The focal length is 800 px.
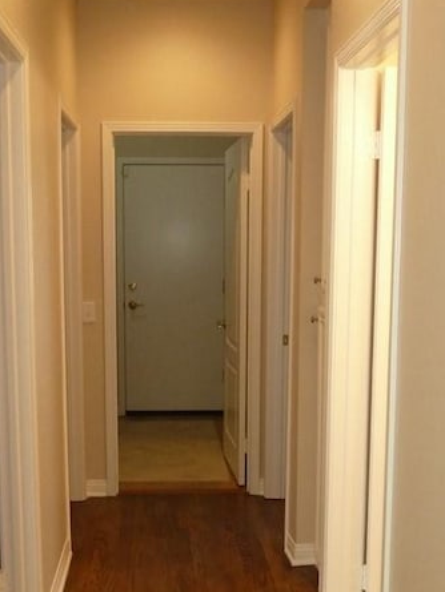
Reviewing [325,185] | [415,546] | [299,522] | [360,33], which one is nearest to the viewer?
[415,546]

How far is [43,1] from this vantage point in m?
3.07

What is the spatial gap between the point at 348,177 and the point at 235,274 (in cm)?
214

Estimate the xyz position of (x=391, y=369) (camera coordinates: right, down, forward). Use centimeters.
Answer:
(43, 19, 203)

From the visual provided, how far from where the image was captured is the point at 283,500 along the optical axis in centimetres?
441

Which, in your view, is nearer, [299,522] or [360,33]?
[360,33]

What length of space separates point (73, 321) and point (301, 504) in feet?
5.01

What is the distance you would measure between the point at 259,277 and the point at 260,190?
0.46 meters

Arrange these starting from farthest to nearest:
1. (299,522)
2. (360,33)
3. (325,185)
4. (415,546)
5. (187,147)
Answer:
(187,147) > (299,522) > (325,185) > (360,33) > (415,546)

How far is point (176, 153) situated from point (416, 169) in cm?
465

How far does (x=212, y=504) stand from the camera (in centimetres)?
434

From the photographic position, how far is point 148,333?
263 inches

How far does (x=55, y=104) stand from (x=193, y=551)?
210cm

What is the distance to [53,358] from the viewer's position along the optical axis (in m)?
3.15

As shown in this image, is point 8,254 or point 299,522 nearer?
point 8,254

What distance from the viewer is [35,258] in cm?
280

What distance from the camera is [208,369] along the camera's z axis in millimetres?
6757

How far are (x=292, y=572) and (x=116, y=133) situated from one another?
2441 mm

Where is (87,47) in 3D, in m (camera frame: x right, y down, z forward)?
(-0.71, -1.30, 4.26)

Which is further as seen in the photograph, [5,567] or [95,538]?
[95,538]

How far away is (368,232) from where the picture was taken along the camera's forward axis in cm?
271

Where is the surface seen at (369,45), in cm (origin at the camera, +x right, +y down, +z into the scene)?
(42, -72, 238)

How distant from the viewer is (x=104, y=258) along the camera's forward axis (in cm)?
437
